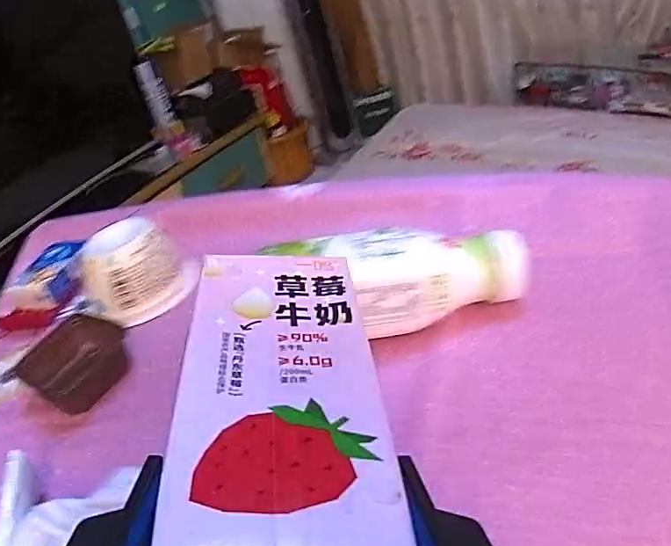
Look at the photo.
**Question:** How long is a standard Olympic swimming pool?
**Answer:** An Olympic swimming pool is 50 metres long.

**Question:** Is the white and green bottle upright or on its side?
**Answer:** on its side

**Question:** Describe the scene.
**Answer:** A gripper holds a pink carton with a strawberry picture over a pink-covered surface. Behind it are a white and green bottle, a white cup, a brown container and a blue and red package. In the background are a bed-like surface with a floral pattern, a curtain and a cluttered cabinet.

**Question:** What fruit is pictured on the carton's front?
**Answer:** a red strawberry

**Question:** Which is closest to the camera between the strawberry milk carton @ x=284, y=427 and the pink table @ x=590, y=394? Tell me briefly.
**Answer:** The strawberry milk carton is nearer.

